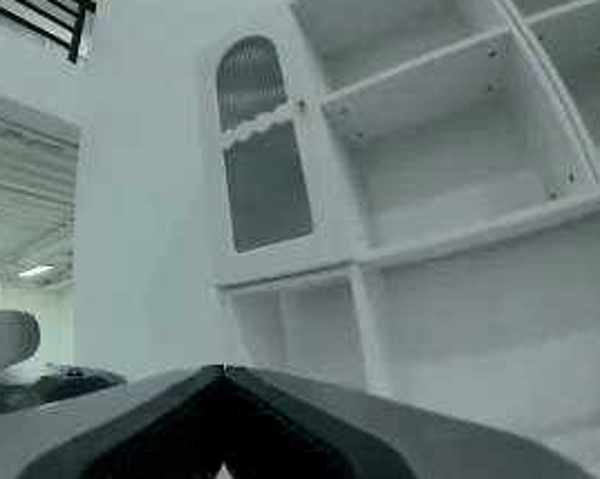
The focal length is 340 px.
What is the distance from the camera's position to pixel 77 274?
142.9cm

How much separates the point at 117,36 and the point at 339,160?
186.0cm

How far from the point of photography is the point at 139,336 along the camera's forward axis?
1152mm

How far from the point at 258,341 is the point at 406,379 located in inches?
13.50

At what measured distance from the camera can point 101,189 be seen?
1425 millimetres

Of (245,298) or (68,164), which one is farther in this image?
(68,164)

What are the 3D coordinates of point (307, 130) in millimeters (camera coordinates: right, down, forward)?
(19, -209, 641)

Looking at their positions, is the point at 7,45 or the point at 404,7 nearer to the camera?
the point at 404,7

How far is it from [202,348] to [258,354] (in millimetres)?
358

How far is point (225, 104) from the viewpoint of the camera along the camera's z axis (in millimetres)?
749

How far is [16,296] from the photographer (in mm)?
5170

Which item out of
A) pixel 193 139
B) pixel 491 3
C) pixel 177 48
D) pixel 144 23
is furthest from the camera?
pixel 144 23

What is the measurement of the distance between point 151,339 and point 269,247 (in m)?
0.759

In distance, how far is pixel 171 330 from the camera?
42.70 inches

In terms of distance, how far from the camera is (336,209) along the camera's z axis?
0.597 meters

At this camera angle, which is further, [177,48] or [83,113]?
[83,113]

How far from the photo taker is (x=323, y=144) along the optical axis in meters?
0.625

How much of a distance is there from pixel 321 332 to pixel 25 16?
9.271 ft

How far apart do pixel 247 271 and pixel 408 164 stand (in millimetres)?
460

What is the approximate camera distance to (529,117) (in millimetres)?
606

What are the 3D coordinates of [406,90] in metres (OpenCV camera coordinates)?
(0.223, -0.294, 0.652)

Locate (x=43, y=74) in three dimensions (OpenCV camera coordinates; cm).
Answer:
(-143.3, -94.3, 144.2)

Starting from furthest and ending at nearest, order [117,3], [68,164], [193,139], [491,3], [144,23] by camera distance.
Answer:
[68,164], [117,3], [144,23], [193,139], [491,3]
